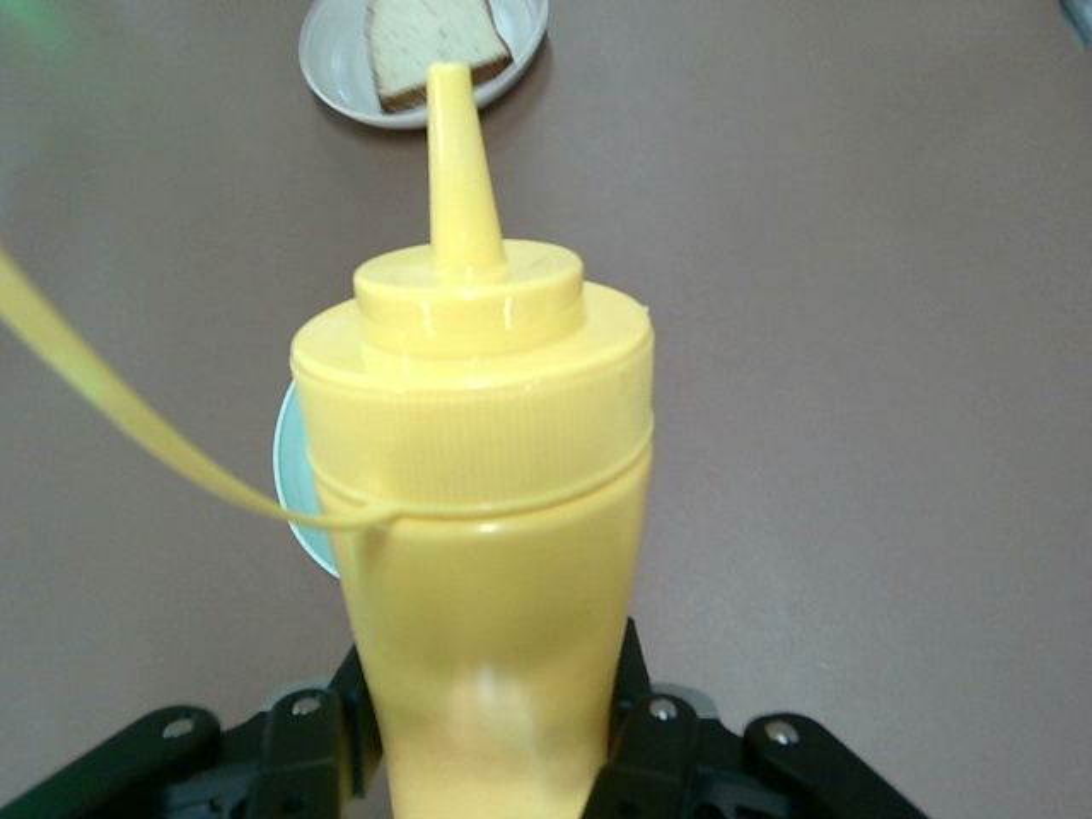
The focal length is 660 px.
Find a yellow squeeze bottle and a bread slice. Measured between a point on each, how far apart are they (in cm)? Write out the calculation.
Yellow squeeze bottle: pixel (475, 393), depth: about 7.6 cm
Bread slice: pixel (412, 34), depth: about 52.2 cm
Difference in the image plane: about 31.6 cm
Depth difference = 52.2 - 7.6 = 44.6 cm
Distance = sqrt(difference in the image plane^2 + depth difference^2) = sqrt(31.6^2 + 44.6^2) = 54.7 cm
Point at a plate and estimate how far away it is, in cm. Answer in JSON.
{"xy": [335, 63], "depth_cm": 53.2}
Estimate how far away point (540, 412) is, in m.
0.078
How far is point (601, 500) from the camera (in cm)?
8.8
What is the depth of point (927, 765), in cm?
30.7
